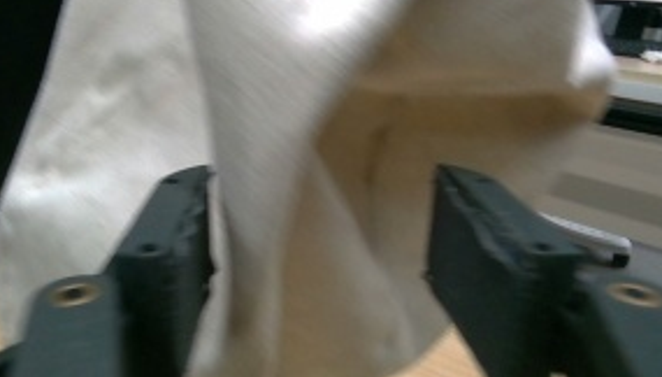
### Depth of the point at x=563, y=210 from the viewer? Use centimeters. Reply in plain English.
The point at x=563, y=210 is at a depth of 138cm.

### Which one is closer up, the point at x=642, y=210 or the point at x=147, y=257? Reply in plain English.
Looking at the point at x=642, y=210 and the point at x=147, y=257, what sits nearer the lens is the point at x=147, y=257.

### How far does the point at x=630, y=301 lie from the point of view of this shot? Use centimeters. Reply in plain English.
From the look of it, the point at x=630, y=301 is 7cm from the camera.

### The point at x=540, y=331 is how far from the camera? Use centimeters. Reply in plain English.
The point at x=540, y=331 has a depth from the camera of 8cm.

